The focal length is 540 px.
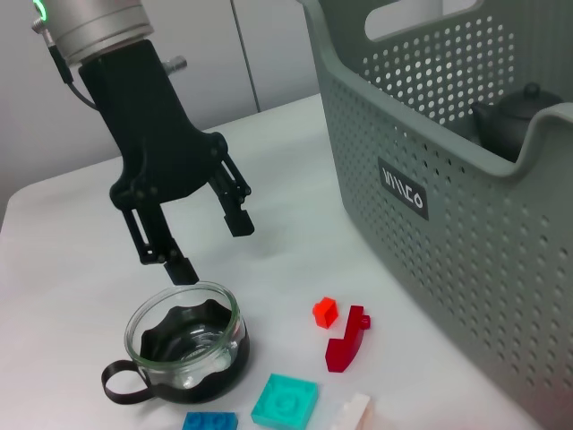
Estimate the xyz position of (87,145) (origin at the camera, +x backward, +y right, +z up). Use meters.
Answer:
(-0.713, -0.267, 0.095)

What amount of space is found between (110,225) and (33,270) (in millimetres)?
84

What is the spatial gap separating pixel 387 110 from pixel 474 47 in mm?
247

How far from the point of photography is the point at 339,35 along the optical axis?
43.6cm

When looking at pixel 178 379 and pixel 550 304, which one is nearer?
pixel 550 304

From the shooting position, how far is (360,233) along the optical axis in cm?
46.5

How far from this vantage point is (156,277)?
477 millimetres

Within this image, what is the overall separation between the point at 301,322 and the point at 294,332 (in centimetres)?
1.1

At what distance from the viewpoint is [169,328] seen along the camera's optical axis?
1.251ft

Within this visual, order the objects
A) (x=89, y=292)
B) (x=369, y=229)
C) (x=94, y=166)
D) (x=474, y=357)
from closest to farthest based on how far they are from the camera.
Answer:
(x=474, y=357), (x=369, y=229), (x=89, y=292), (x=94, y=166)

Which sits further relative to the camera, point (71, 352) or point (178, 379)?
point (71, 352)

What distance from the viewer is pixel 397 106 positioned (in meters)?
0.292

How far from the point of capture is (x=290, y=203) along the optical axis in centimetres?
52.6

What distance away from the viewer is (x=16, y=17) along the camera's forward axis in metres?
0.613

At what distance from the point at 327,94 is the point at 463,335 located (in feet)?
0.635

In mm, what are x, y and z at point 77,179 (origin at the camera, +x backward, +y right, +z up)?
(-667, -262, 47)

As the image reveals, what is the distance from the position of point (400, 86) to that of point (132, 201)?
0.267 meters

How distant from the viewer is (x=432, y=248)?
31.5cm

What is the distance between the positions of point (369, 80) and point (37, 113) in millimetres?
433

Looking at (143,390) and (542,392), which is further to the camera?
(143,390)

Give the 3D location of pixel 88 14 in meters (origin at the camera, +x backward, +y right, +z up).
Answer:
(-0.311, -0.116, 0.116)

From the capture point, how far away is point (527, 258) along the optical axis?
23.5 centimetres

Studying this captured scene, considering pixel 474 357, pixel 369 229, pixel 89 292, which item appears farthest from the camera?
pixel 89 292
